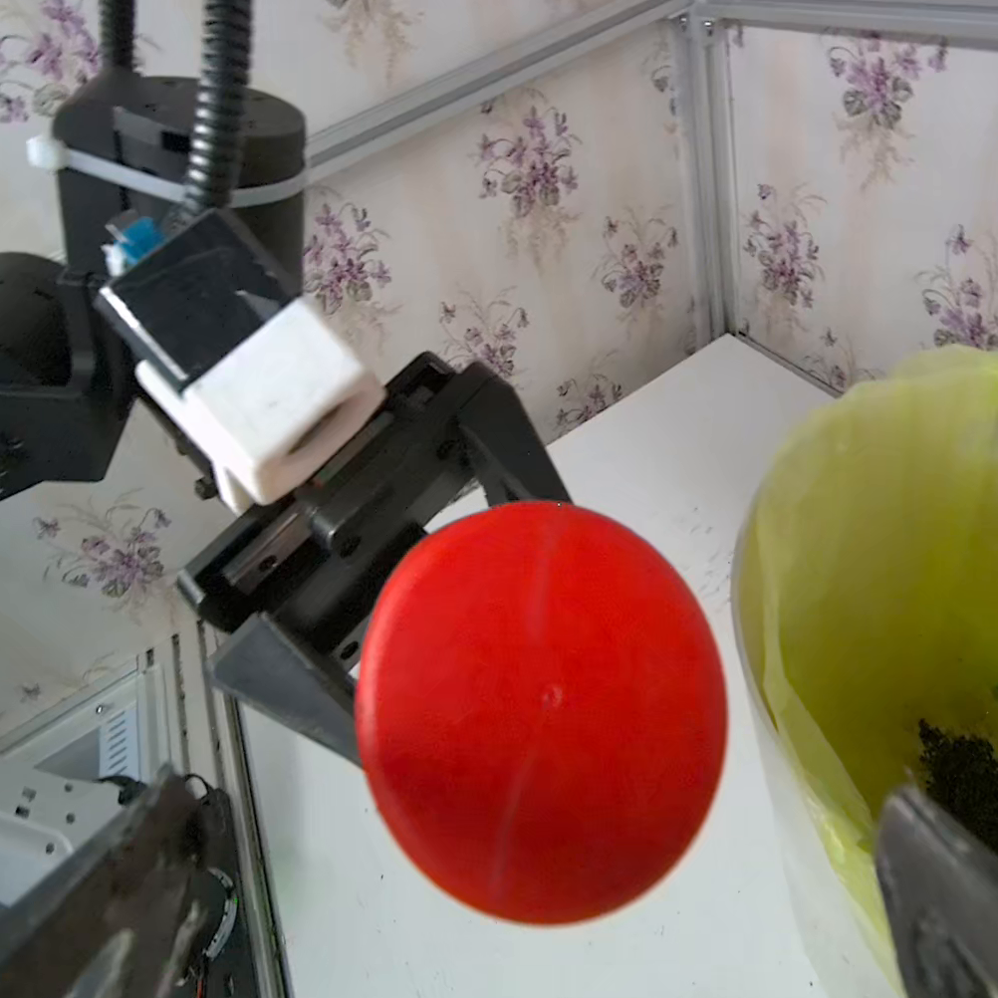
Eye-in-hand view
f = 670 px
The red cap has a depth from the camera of 4 inches.
